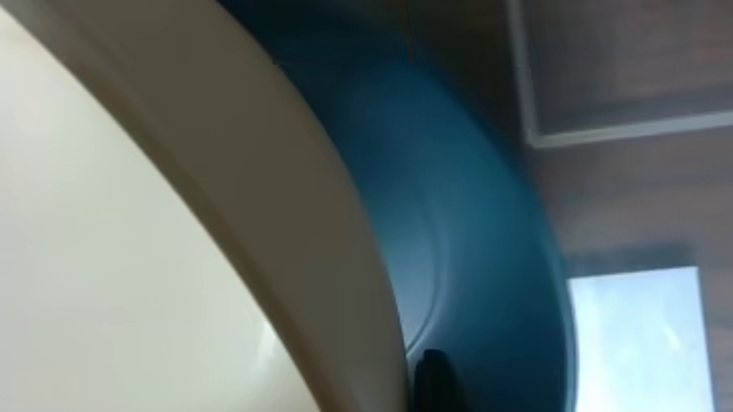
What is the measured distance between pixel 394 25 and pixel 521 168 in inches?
2.27

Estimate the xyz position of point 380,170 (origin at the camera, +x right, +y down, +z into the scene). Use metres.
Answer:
(0.005, -0.011, 0.198)

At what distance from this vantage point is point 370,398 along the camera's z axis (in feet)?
0.245

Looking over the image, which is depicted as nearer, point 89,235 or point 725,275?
point 89,235

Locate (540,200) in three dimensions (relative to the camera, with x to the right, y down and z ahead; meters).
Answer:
(0.052, -0.002, 0.195)

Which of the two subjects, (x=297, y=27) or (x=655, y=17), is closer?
(x=655, y=17)

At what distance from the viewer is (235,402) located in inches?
5.36

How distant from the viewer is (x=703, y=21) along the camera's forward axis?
17.2cm

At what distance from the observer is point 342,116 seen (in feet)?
0.645

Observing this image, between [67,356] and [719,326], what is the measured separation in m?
0.175

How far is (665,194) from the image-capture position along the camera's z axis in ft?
0.608

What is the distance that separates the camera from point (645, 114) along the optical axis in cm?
18.1

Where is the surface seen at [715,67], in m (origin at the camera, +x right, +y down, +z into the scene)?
(0.096, -0.038, 0.174)

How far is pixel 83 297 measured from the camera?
13.4cm

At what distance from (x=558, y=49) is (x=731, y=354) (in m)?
0.105

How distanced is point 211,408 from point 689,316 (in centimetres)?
13.8

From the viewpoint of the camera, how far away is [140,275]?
129mm

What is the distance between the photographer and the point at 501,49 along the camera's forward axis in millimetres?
188

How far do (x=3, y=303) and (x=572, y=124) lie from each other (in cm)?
15.0

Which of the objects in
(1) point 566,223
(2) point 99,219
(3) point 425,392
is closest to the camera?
(3) point 425,392

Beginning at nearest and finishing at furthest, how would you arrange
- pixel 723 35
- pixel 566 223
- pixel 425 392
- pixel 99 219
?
pixel 425 392
pixel 99 219
pixel 723 35
pixel 566 223

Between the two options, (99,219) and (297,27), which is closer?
(99,219)

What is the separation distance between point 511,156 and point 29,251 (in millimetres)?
129
